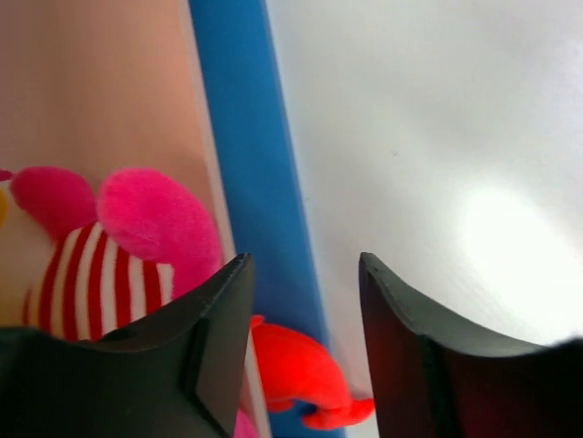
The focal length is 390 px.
<question>What's the as-the-crow-flies distance from the red plush @ (297, 372) to the blue side panel @ (242, 164)? No need to be exact. Spell it out.</question>
<answer>Seven inches.</answer>
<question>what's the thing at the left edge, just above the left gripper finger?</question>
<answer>It's a soft toy with hot pink limbs and a red and white striped body.</answer>
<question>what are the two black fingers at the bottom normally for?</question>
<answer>They're for grasping and holding objects.</answer>
<question>What is the Euclidean distance between point (138, 126) and point (184, 210)? No need to be exact. Spell it out.</question>
<answer>Three inches.</answer>
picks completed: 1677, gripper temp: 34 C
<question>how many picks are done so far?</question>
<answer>1677 picks</answer>
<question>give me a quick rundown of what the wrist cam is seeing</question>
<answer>Two black gripper fingers poke in from the bottom, over a white surface on the right and a blue strip running down the middle. A pink soft toy with stripes sits on the left by a tan surface, and a smaller red item is partly visible between the fingers.</answer>
